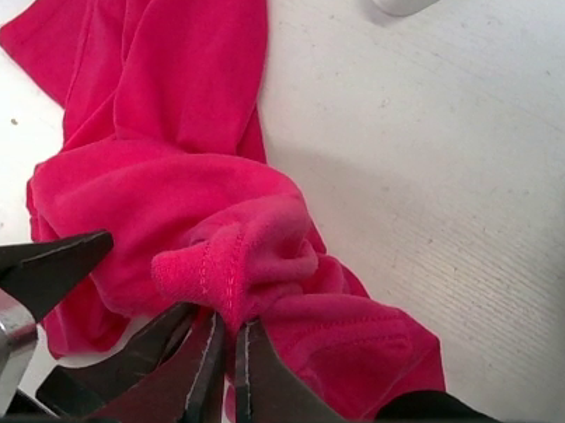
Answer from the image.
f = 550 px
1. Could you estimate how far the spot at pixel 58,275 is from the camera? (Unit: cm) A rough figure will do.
24 centimetres
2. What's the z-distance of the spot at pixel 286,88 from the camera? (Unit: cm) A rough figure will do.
37 centimetres
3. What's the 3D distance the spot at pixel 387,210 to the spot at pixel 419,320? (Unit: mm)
68 millimetres
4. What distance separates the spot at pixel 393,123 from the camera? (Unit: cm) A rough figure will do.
34 centimetres
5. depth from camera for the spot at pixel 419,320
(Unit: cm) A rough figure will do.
32 centimetres
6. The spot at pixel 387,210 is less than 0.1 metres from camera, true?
nope
